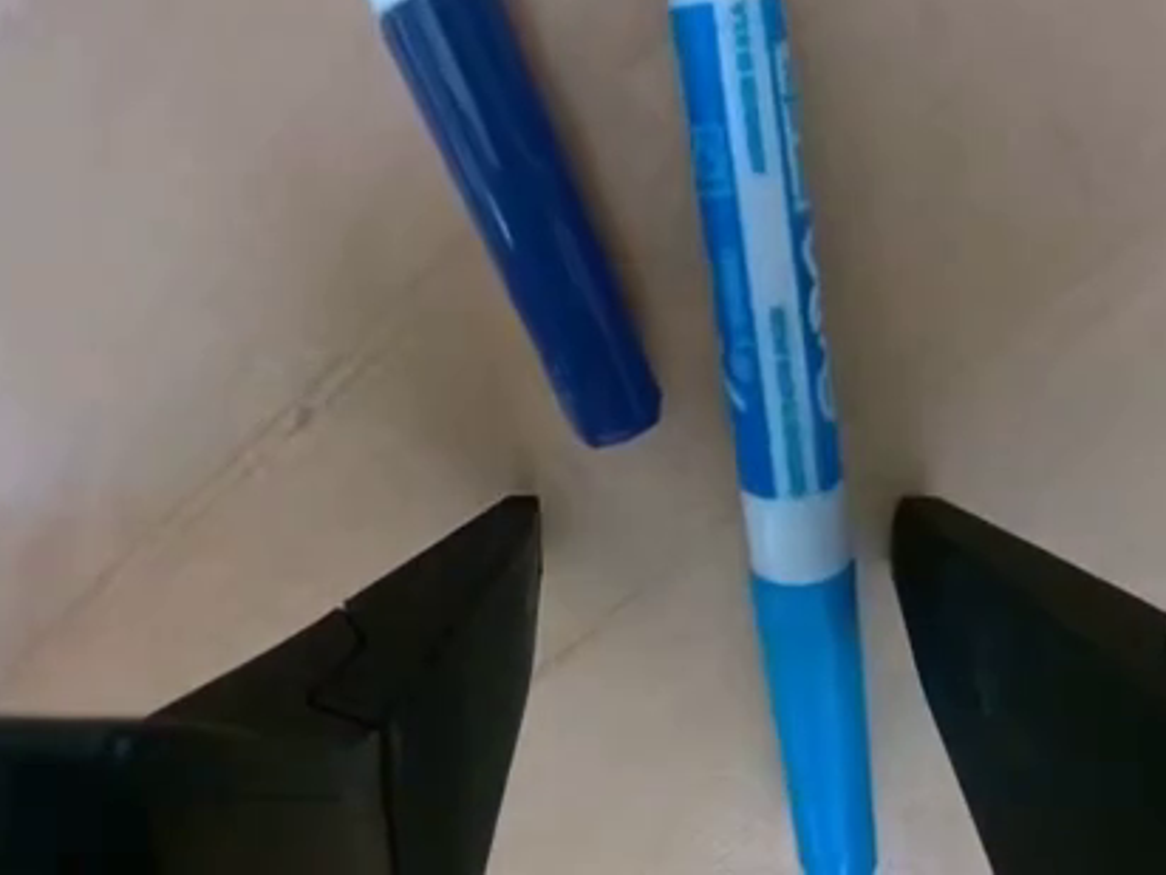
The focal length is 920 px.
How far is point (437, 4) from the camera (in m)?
0.081
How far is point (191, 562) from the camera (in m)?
0.115
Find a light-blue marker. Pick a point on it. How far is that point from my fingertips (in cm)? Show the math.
Where the fingertips would meet: pixel (692, 534), depth ~ 11.0 cm
Light-blue marker: pixel (765, 281), depth ~ 8.8 cm
Ahead = object depth - fingertip depth = 8.8 - 11.0 = -2.2 cm
Right of the fingertips ~ 0.5 cm
Down from the fingertips ~ -2.8 cm
Total distance = sqrt(ahead**2 + right**2 + down**2) = sqrt((-2.2)**2 + 0.5**2 + (-2.8)**2) = 3.6 cm
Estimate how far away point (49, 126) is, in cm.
9.6
